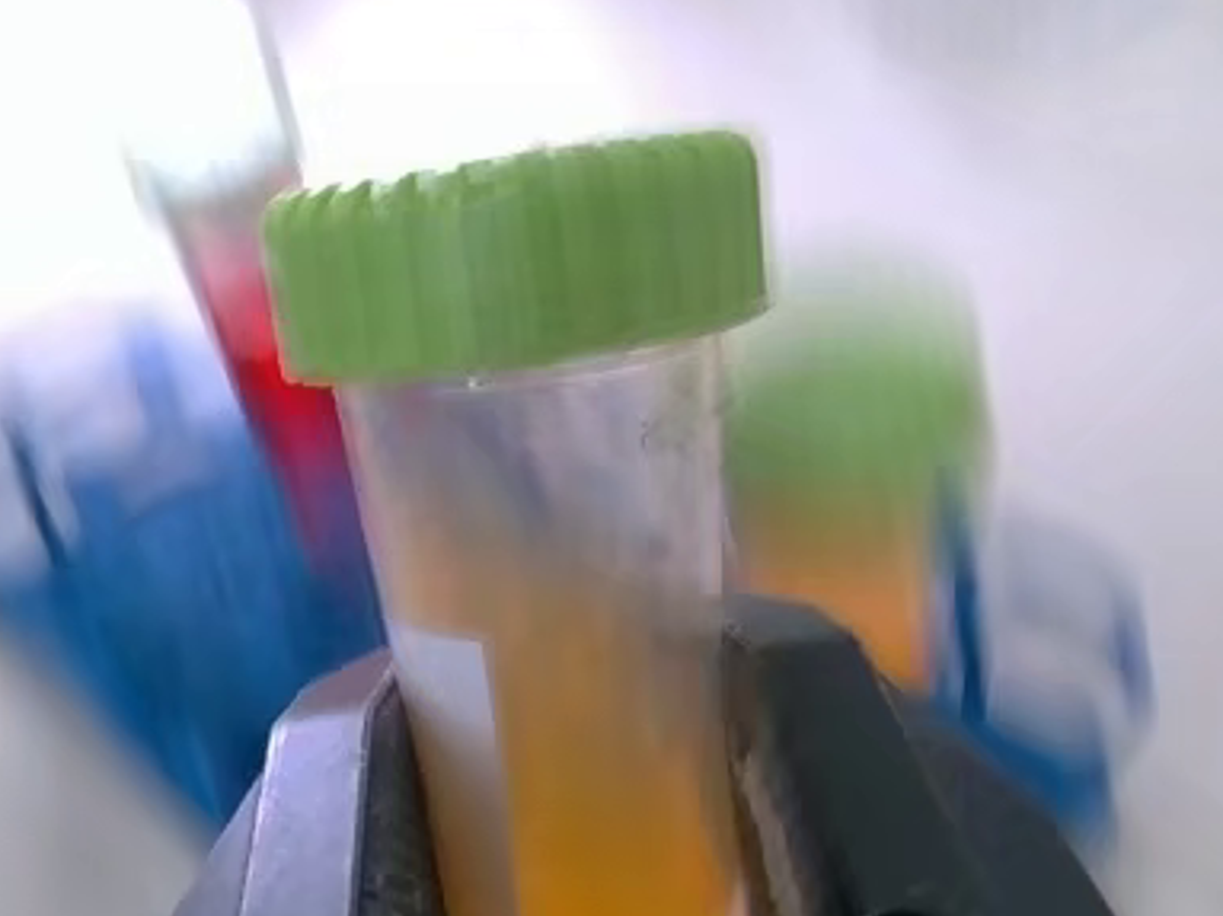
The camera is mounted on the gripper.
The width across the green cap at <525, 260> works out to 1.1 centimeters.
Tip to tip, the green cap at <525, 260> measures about 3.0 centimeters.
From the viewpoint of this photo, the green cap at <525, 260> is 7.0 centimeters away.
